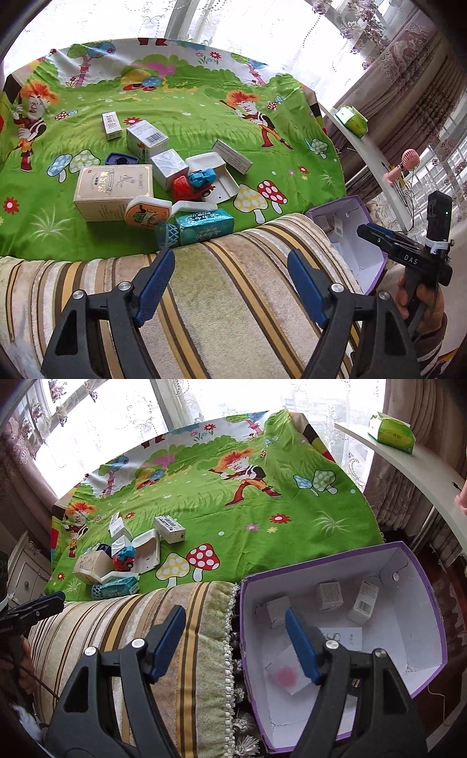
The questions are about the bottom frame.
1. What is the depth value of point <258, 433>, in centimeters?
46.7 cm.
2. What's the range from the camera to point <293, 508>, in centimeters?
31.5 cm.
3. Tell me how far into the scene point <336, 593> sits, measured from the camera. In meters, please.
0.269 m.
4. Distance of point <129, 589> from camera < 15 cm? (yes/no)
No.
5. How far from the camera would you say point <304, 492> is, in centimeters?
30.2 cm.
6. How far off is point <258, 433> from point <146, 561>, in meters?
0.501 m.
